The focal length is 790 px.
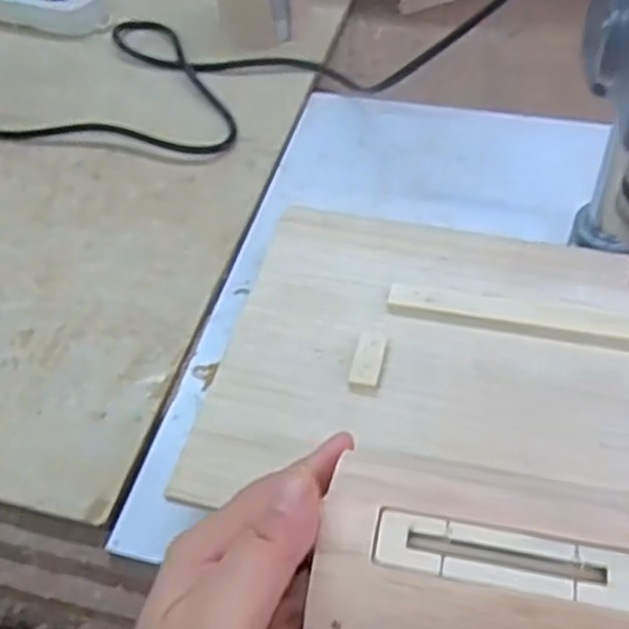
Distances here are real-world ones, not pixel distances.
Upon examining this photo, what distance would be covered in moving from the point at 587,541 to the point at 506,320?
210 millimetres

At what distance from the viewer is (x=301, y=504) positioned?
246 millimetres

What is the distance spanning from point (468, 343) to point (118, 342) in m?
0.21

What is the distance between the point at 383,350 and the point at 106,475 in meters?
0.17

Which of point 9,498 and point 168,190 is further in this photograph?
point 168,190

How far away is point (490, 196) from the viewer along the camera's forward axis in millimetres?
558

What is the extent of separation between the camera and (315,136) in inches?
23.89

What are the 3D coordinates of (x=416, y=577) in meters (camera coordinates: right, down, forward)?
(0.031, 0.081, 0.246)

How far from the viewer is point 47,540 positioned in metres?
0.43

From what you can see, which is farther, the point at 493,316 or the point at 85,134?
the point at 85,134

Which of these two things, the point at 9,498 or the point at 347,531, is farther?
the point at 9,498

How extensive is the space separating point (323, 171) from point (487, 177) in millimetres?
120

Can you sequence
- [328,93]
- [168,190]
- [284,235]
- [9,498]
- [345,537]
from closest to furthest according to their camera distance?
[345,537]
[9,498]
[284,235]
[168,190]
[328,93]

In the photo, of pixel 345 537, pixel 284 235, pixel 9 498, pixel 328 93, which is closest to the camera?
pixel 345 537

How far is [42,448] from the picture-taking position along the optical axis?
1.478ft

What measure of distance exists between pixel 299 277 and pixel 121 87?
0.28 m

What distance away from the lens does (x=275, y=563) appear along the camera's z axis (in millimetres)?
235

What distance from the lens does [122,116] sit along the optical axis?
0.64 m

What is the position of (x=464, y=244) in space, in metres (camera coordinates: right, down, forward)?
(0.092, -0.043, 0.484)

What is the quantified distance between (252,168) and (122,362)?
0.606ft

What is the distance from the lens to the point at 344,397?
1.419 feet

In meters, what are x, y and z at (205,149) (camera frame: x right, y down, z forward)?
(-0.083, -0.126, 0.603)

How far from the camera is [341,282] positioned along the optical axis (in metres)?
0.47
